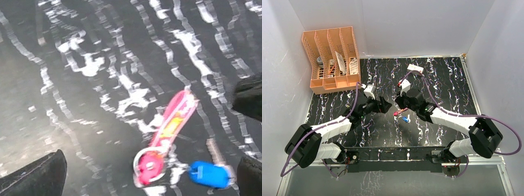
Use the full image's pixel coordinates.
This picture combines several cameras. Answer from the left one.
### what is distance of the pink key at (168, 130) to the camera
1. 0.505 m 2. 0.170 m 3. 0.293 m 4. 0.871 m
3.

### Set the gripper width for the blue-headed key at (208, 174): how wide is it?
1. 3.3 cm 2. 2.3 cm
2.

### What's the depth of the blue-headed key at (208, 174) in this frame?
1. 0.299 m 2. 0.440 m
1.

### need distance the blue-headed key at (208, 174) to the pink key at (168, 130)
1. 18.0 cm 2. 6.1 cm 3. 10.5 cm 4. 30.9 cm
2.

